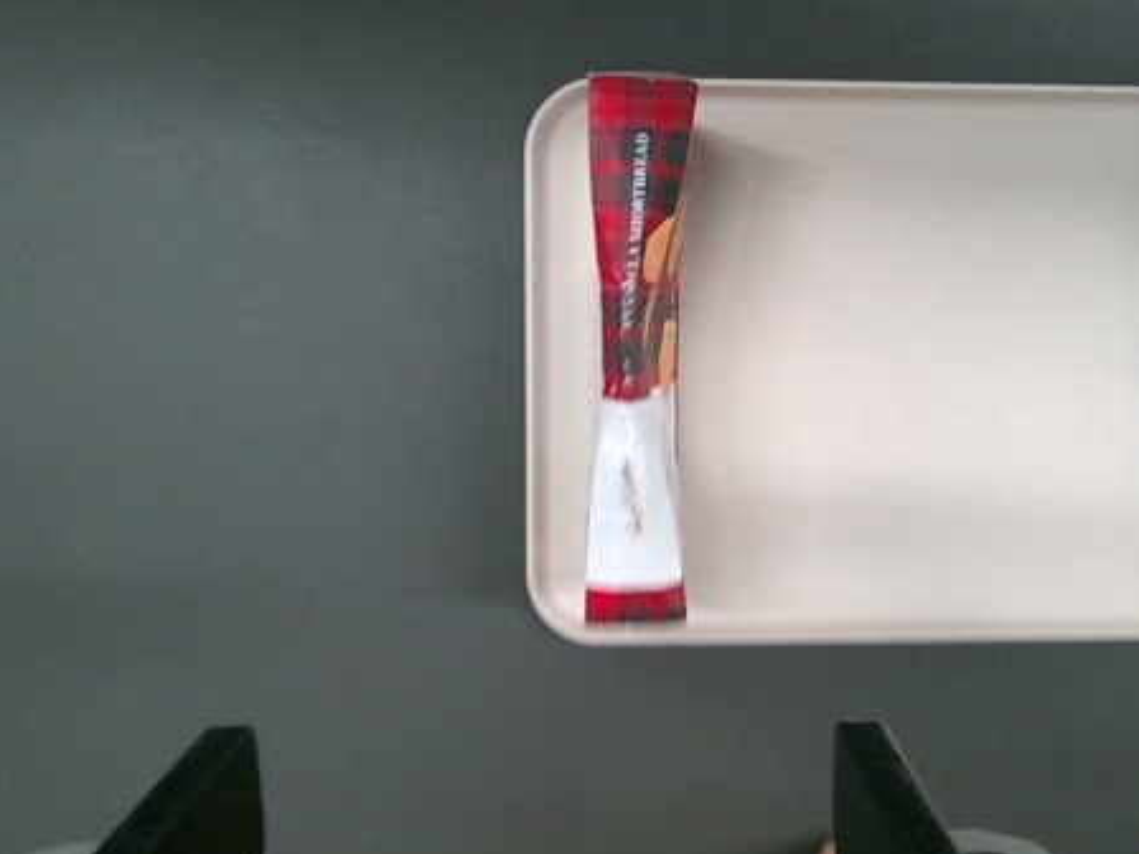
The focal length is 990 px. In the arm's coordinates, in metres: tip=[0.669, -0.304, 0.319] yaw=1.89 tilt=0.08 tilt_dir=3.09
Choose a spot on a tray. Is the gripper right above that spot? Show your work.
Tray: at (997, 326)
Where the gripper would land: (565, 467)
Gap right in the picture ≈ 0.209 m
Gap up in the picture ≈ 0.066 m
Picture right, in the arm's axes = (cos(yaw), sin(yaw)) = (cos(1.89), sin(1.89)) = (-0.314, 0.949)
Picture up, in the arm's axes = (-sin(yaw), cos(yaw)) = (-0.949, -0.314)
Move = gap right × picture right + gap up × picture up = 0.209 × (-0.314, 0.949) + 0.066 × (-0.949, -0.314) = (-0.128, 0.178) m
Target = tip + move = (0.669, -0.304) + (-0.128, 0.178) = (0.541, -0.126) m
Length of the move = √((-0.128)² + 0.178²) = 0.219 m
Lined up (within 0.02 m)? 0.219 ≥ 0.02, so no
